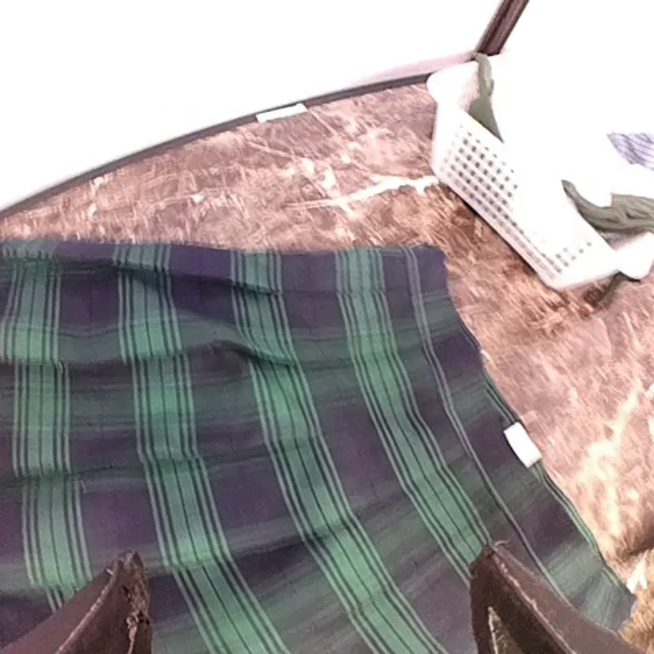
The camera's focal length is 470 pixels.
Once the photo is flipped left to right, which side of the frame holds the white basket at 522,200, left or right? -> Left.
To slip past the white basket at 522,200 without contact, should the gripper travel along the left or right part of the frame? -> Left.
